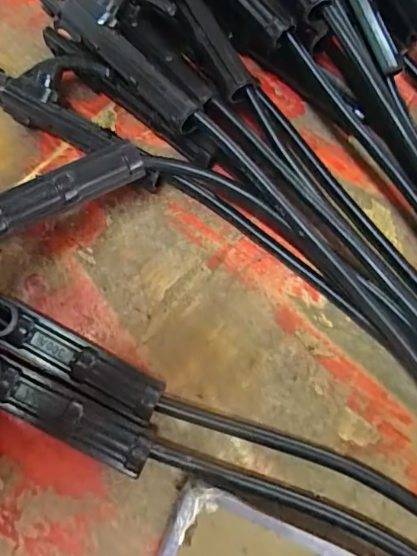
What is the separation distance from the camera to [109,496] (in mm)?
346

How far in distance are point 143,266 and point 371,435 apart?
0.207 m

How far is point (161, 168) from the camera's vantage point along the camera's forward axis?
1.163ft

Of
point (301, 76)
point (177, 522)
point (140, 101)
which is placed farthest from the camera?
point (301, 76)

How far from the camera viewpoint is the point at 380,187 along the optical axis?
0.398 m

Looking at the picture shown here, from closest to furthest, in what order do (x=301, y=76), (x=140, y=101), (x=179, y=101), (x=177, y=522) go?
(x=177, y=522), (x=179, y=101), (x=140, y=101), (x=301, y=76)

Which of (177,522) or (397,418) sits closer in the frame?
(177,522)

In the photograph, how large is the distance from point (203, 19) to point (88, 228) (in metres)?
0.200

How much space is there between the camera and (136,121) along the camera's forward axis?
408 mm

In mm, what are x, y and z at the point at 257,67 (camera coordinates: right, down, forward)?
(46, -198, 420)

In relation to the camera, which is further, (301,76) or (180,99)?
(301,76)

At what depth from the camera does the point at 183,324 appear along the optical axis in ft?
1.228

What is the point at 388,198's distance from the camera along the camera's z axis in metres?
0.397

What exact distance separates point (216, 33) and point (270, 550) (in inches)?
15.15

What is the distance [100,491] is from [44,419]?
0.207 ft

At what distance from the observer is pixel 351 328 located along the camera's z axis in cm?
37.6

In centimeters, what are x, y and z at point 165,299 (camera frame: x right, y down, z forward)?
(-3.4, 1.5, 37.7)

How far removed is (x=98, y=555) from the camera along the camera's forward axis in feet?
1.110

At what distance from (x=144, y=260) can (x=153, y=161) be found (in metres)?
0.081

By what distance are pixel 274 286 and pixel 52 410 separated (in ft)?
0.600

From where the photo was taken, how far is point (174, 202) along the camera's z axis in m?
0.393

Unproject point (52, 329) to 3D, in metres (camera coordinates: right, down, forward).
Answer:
(-0.110, 0.034, 0.343)
